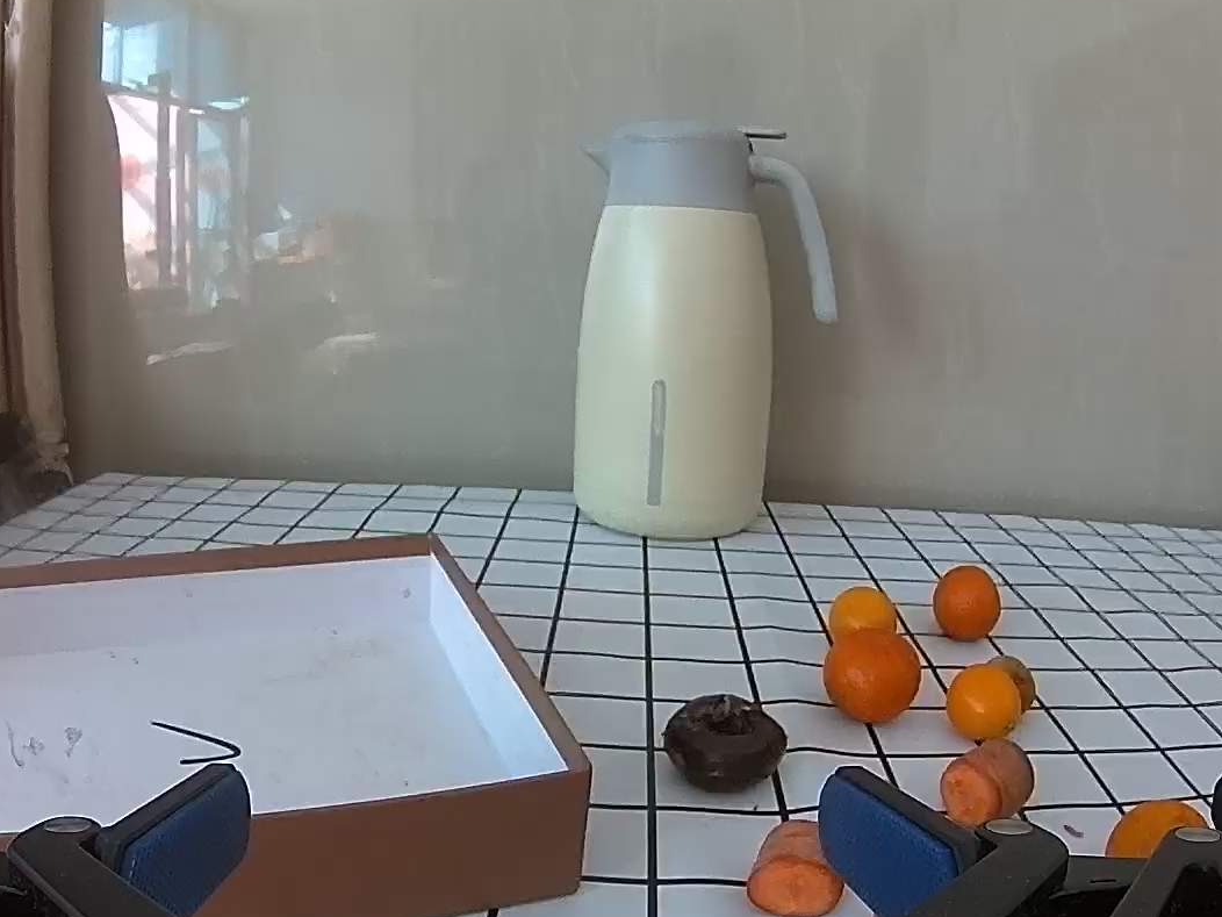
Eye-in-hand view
Q1. Is the dark wrinkled fruit at column 721, row 738 wider than 7.6 centimetres in width?
Options: Yes | No
A1. No

Q2. The dark wrinkled fruit at column 721, row 738 is the destination. Which way should the brown-sided box at column 108, row 654 be pushed: left or right?
Options: left | right
A2. right

